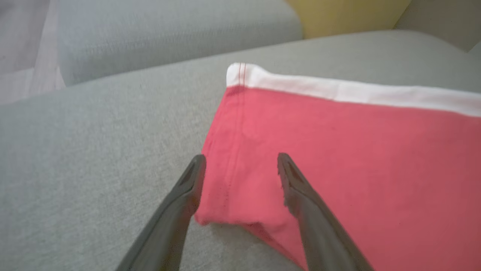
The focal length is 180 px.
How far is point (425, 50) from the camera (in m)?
0.338
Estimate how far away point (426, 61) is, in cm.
30.0
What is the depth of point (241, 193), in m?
0.119
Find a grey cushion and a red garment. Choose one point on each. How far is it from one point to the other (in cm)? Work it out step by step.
Grey cushion: at (122, 36), depth: about 31.3 cm
Red garment: at (386, 158), depth: about 13.8 cm
Gap across the image: about 37.7 cm
Depth gap = 31.3 - 13.8 = 17.5 cm
Distance = sqrt(gap across the image^2 + depth gap^2) = sqrt(37.7^2 + 17.5^2) = 41.6 cm
